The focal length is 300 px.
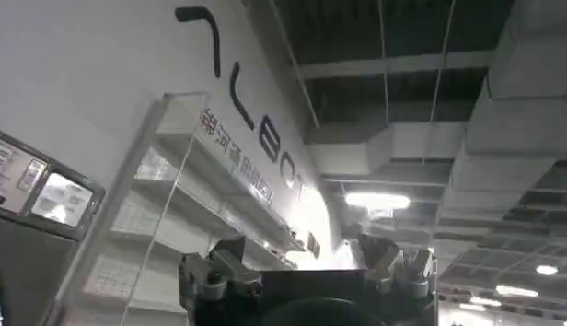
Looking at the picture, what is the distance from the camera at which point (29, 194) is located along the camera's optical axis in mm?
570

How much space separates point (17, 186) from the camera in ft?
1.809

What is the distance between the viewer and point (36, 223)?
58.1cm

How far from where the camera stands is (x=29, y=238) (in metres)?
0.572

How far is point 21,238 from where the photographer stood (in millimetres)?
560

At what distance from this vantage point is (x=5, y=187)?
53.6 cm

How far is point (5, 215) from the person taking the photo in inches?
21.14

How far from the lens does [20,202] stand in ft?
1.825

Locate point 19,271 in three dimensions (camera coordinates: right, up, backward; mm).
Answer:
(-494, -202, -561)

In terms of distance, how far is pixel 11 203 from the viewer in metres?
0.545
